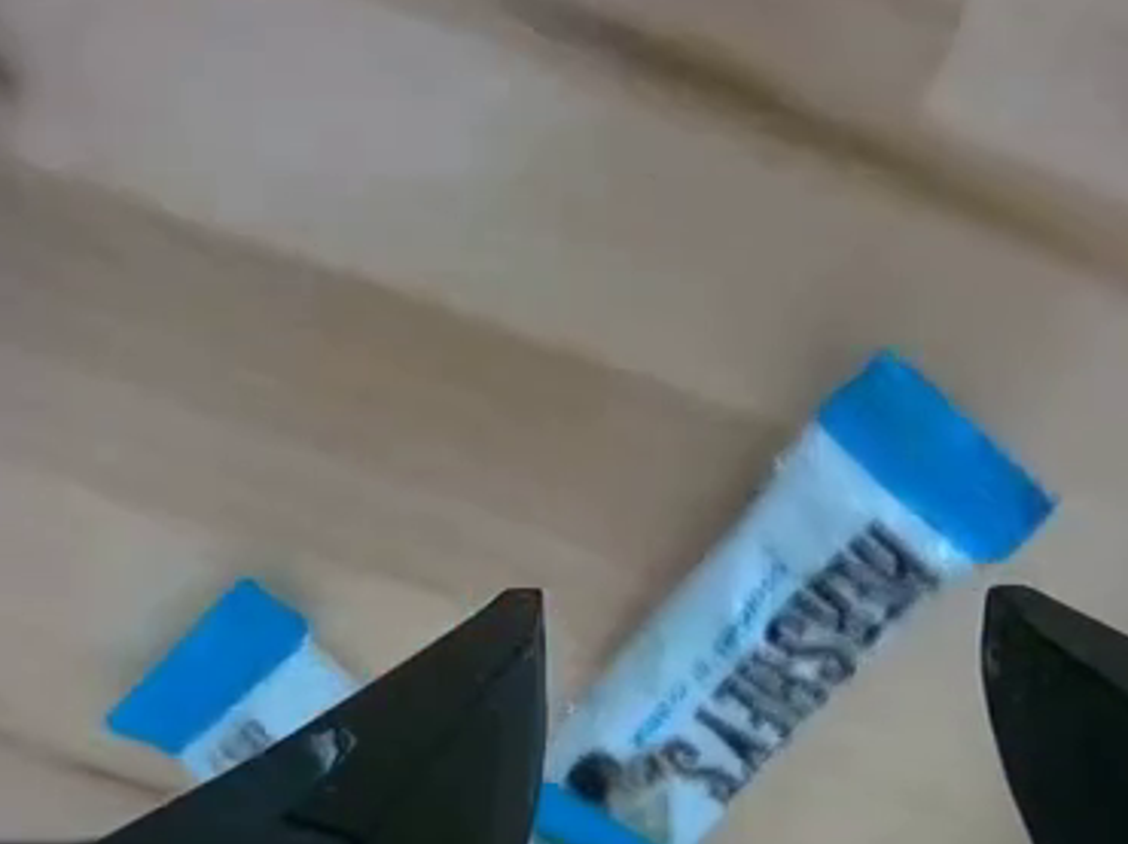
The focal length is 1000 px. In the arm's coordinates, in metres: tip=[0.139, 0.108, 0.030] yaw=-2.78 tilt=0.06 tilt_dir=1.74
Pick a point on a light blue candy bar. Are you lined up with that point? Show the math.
Light blue candy bar: at (778, 647)
Spot straight below the gripper: (780, 523)
Error right in the image ≈ 0.000 m
Error up in the image ≈ -0.019 m
Image right, in the arm's axes = (cos(yaw), sin(yaw)) = (cos(-2.78), sin(-2.78)) = (-0.935, -0.354)
Image up, in the arm's axes = (-sin(yaw), cos(yaw)) = (0.354, -0.935)
Move = error right × image right + error up × image up = 0.000 × (-0.935, -0.354) + (-0.019) × (0.354, -0.935) = (-0.007, 0.018) m
New position = tip + move = (0.139, 0.108) + (-0.007, 0.018) = (0.132, 0.126) m
Distance to move = √((-0.007)² + 0.018²) = 0.019 m
Lined up (within 0.02 m)? 0.019 < 0.02, so yes
